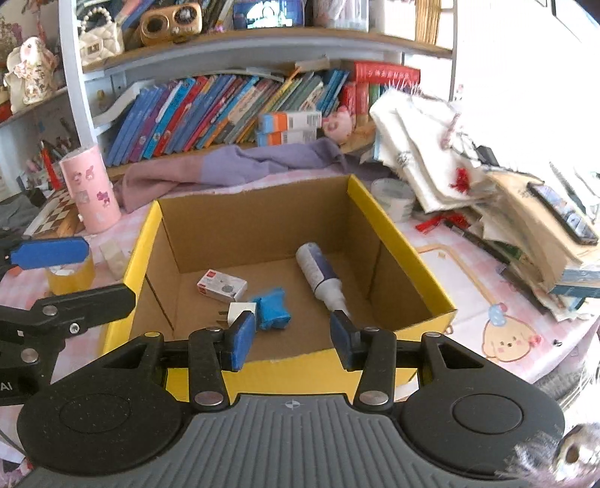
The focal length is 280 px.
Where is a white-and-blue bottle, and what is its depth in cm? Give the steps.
Location: (319, 270)
Endpoints: (311, 289), (337, 275)
Size in pixels = √((337 - 311)² + (289 - 275)²) = 30 px
True size ≈ 3.3 cm
Depth = focal length · true size / size in pixels = 280 · 3.3 / 30 = 30.8 cm
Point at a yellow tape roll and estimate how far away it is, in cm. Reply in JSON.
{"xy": [71, 272], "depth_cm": 30.8}
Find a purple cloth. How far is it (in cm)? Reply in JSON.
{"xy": [240, 165], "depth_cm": 56.4}
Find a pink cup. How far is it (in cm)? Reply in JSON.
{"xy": [90, 188], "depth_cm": 40.8}
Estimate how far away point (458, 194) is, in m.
0.425
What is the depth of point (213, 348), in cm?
8.4
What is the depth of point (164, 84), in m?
0.548
